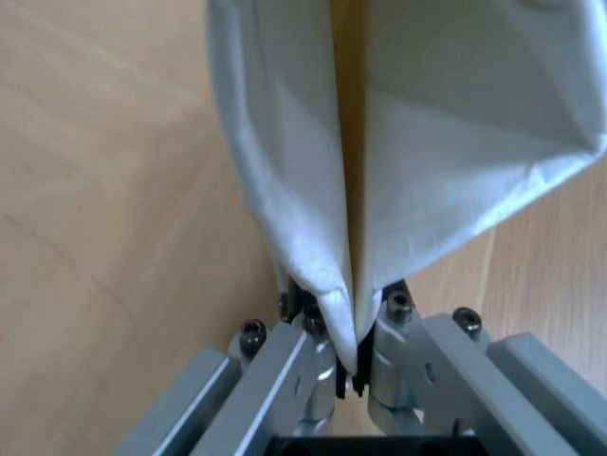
Question: What's the z-distance of pixel x=201, y=65 from the camera?
Answer: 20 cm

Question: Work out how far pixel x=31, y=297 is from the camera's viewpoint.
Answer: 15 cm

Question: Which of pixel x=151, y=264 and pixel x=43, y=101 is the camera farther from?
Answer: Pixel x=43, y=101

Question: What is the true 3D distance from pixel x=201, y=65 to pixel x=66, y=178?
Answer: 9 cm

Question: Which is closer to where the photo was taken from, pixel x=485, y=303 or pixel x=66, y=178?
Answer: Pixel x=485, y=303

Question: Estimate the distance between the camera and pixel x=71, y=187.
Answer: 17 cm

